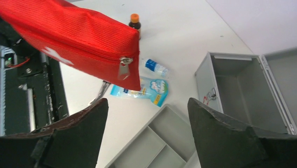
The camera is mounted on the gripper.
Prompt: Looking at the gripper, is the blue label at 156,67 off to its left or its right?
A) right B) left
Response: A) right

Prompt: Find the depth of the orange cap at 134,17.
A) 10.7 inches B) 19.6 inches C) 35.9 inches D) 65.7 inches
Response: B) 19.6 inches

Prompt: Still short of the blue label at 156,67 after the jaws advance 6 inches straight ahead?
A) No B) Yes
Response: B) Yes

